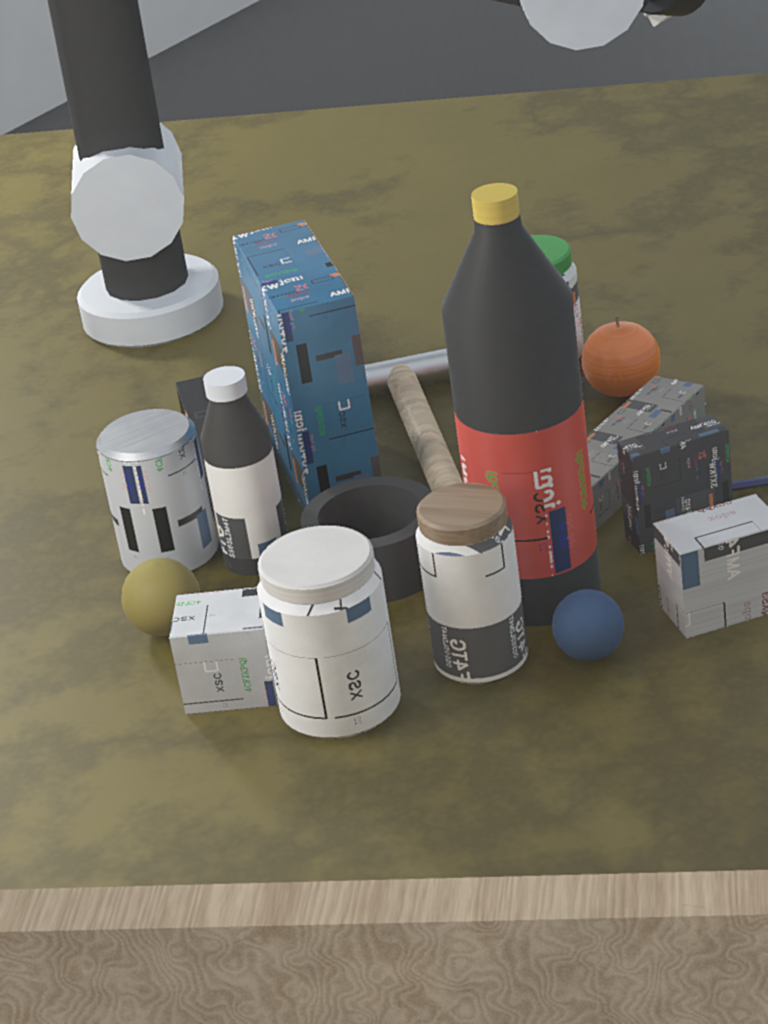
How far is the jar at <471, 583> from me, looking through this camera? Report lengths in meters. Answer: Around 1.54 m.
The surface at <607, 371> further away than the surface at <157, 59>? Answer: No.
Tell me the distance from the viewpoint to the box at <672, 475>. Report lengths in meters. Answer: 1.68 m.
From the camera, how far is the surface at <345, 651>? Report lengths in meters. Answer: It's about 1.52 m away.
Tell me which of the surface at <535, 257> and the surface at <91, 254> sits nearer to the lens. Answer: Going with the surface at <535, 257>.
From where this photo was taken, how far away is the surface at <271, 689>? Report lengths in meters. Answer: Estimated at 1.59 m.
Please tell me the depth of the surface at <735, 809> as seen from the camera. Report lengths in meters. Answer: Around 1.44 m.
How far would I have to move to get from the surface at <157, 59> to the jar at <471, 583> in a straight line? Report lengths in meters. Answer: 4.08 m
